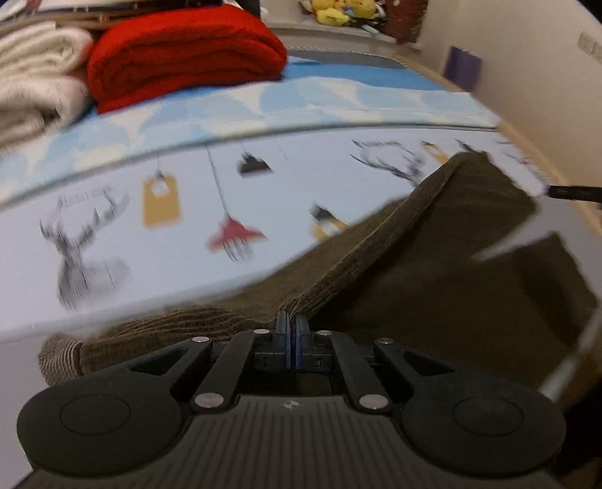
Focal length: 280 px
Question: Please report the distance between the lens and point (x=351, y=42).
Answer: Roughly 1142 mm

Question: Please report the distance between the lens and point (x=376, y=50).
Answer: Roughly 1202 mm

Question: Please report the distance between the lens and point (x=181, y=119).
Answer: Roughly 580 mm

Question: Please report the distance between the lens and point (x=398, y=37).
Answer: Roughly 1142 mm

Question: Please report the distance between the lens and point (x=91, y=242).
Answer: Roughly 352 mm

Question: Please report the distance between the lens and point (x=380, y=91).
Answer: Roughly 821 mm

